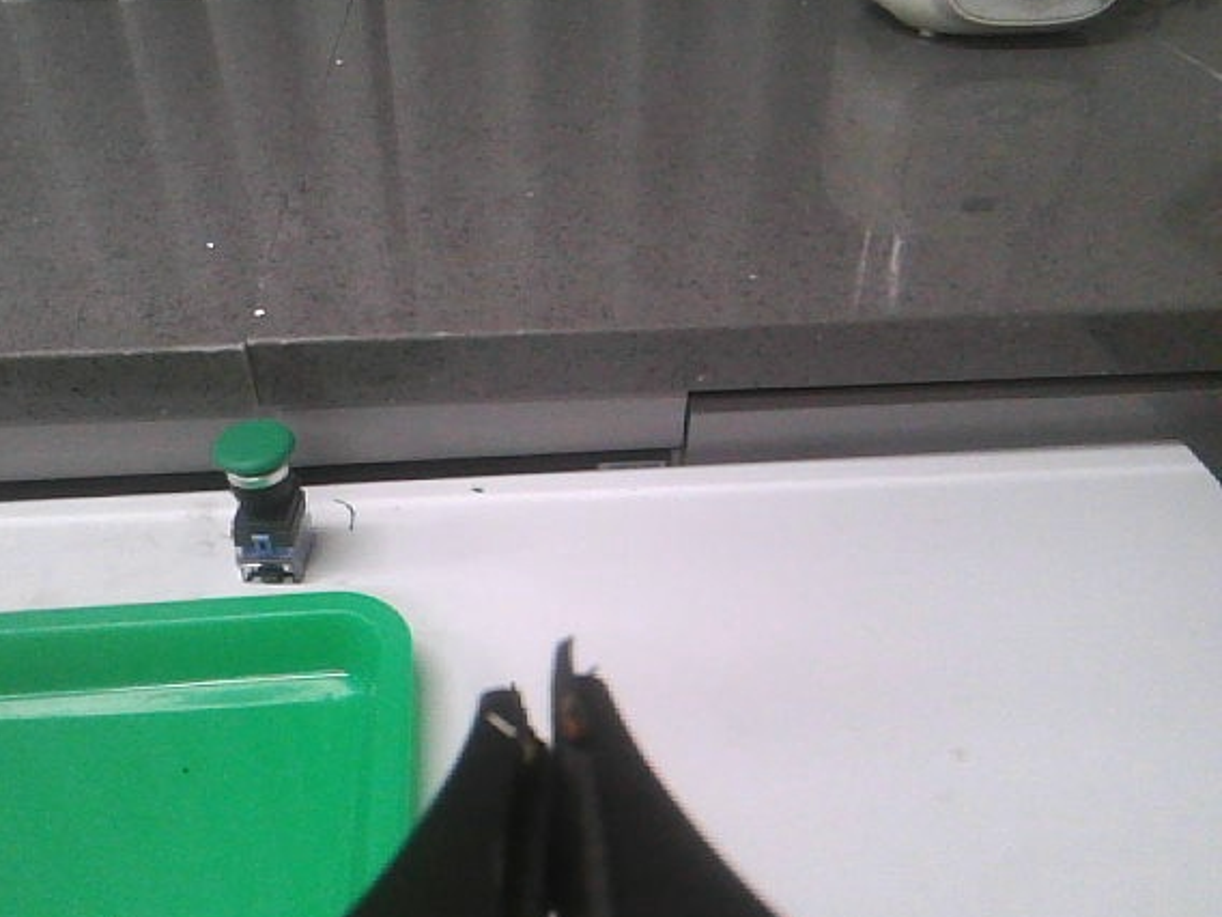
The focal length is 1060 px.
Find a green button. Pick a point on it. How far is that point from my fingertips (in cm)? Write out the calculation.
Where the fingertips would meet: pixel (554, 767), depth ≈ 11.7 cm
Green button: pixel (259, 446), depth ≈ 49.3 cm
Ahead = object depth - fingertip depth = 49.3 - 11.7 = 37.6 cm
Right of the fingertips ≈ -12.7 cm
Down from the fingertips ≈ -4.6 cm
Distance = √(ahead² + right² + down²) = √(37.6² + (-12.7)² + (-4.6)²) = 40.0 cm
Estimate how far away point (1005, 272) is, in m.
0.571
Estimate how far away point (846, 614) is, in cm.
50.5
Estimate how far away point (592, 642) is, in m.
0.493
